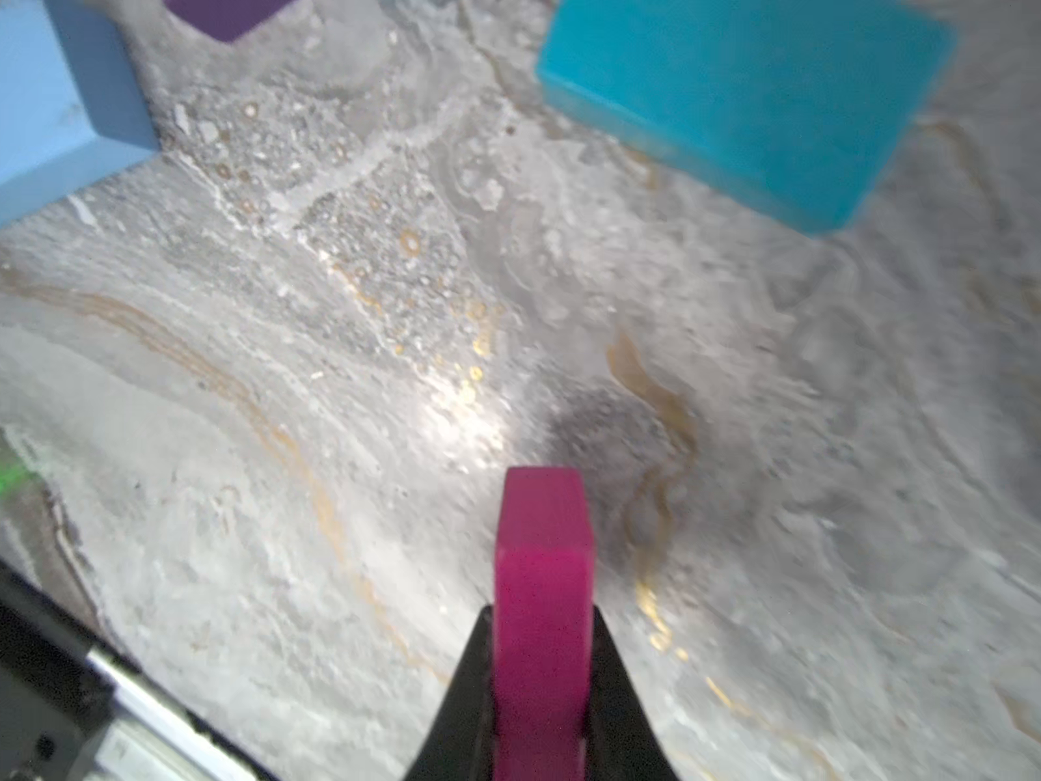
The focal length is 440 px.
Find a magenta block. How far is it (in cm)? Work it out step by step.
Pixel: (543, 557)
Opposite edges: (494, 623), (592, 626)
Apparent size = sqrt((592 - 494)**2 + (626 - 623)**2) = 98 px
Real size ~ 1.5 cm
Depth = focal length * real size / apparent size = 440 * 1.5 / 98 = 6.7 cm
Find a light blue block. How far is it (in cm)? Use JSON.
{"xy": [44, 120], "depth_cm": 9.3}
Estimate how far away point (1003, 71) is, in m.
0.08
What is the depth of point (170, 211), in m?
0.11
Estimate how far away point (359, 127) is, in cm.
9.8
